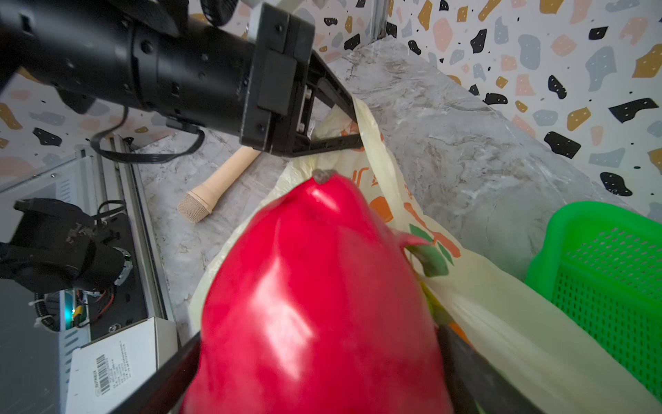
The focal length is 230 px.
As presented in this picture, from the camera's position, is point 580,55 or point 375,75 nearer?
point 580,55

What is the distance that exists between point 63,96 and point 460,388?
0.796 ft

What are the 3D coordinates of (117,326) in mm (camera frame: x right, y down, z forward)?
(-295, 161, 326)

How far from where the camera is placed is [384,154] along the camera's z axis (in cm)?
17.7

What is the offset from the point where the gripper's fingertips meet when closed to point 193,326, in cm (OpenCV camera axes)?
(-18.8, 11.3, 23.8)

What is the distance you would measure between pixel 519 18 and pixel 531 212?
32.6 cm

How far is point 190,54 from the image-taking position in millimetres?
123

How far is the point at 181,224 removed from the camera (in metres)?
0.409

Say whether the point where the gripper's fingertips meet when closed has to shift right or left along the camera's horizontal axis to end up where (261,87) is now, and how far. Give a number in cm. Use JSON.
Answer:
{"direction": "left", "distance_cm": 3.1}

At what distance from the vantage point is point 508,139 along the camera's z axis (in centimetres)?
46.1

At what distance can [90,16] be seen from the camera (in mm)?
109

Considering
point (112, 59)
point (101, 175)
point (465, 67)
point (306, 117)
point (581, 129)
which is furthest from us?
point (465, 67)

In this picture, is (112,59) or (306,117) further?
(306,117)

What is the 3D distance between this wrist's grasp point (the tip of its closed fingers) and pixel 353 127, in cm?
14.4

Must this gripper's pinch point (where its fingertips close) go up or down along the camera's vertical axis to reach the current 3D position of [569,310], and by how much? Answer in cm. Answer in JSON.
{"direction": "down", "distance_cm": 8.4}

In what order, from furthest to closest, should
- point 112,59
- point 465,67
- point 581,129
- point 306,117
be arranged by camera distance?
point 465,67 → point 581,129 → point 306,117 → point 112,59

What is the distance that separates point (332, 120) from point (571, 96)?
49.4 centimetres

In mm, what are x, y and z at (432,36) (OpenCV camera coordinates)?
(261, -388, 567)

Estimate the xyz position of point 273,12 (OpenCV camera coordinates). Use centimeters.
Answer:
(-2.5, -8.7, 11.1)

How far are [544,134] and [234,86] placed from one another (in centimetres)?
59.5

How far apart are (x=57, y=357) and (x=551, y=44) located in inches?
34.95

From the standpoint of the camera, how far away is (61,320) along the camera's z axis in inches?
13.53

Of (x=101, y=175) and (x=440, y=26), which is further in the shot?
(x=440, y=26)

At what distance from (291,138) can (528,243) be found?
0.413 metres

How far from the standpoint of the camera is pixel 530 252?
35.7 centimetres

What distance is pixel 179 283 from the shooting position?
0.361 metres

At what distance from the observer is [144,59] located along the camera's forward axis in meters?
0.118
